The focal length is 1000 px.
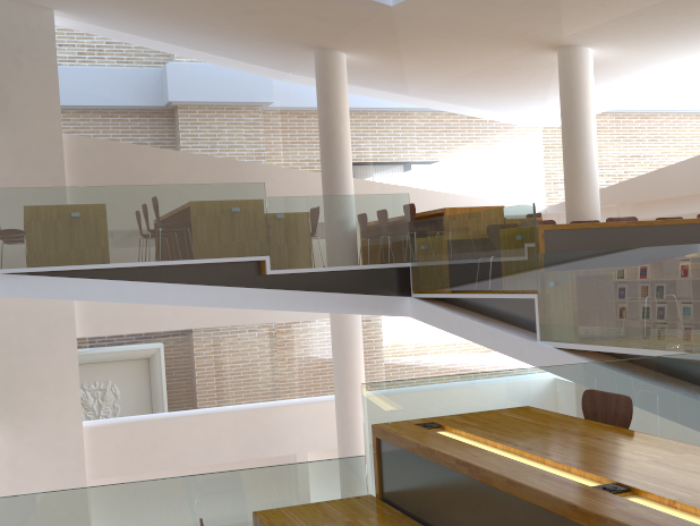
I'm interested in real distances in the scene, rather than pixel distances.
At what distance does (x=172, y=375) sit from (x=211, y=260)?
4.98 m

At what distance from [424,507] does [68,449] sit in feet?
37.2

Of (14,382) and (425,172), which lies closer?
(14,382)

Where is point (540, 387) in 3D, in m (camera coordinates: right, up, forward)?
(0.88, -0.57, 4.58)

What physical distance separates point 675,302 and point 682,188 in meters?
6.47

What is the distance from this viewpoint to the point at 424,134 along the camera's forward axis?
16.3m

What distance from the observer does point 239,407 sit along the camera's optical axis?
50.1 ft

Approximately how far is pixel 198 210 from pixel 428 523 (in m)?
7.11

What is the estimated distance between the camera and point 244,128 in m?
15.4

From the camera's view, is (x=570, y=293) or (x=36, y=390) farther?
(x=36, y=390)

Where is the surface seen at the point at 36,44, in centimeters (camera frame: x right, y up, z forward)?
(-423, 295, 1422)

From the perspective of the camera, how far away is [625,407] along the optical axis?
3992mm

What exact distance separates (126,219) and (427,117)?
7248 mm

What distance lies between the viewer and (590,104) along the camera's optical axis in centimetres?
1213

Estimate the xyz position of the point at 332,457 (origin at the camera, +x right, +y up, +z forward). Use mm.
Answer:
(-274, -3075, 15875)

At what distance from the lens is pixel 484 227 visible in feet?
31.4

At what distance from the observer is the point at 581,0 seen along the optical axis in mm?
10145

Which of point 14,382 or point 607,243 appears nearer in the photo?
point 607,243

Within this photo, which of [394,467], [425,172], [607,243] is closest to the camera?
[394,467]

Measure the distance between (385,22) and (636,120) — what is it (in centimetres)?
445

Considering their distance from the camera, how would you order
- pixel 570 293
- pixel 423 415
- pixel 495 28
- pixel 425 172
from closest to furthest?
pixel 423 415 < pixel 570 293 < pixel 495 28 < pixel 425 172

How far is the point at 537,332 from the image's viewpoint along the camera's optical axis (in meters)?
8.78

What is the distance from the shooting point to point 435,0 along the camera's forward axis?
10.7m
